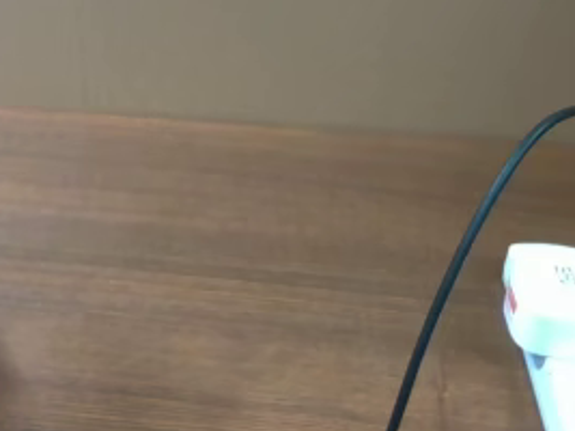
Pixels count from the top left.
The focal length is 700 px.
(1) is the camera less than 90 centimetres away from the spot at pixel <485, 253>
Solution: Yes.
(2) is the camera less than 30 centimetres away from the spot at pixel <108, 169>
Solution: No.
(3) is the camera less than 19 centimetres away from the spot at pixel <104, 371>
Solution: No.
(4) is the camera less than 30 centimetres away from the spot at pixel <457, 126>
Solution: No.
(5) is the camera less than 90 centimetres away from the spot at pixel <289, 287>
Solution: Yes.
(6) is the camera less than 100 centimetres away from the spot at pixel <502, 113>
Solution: Yes.
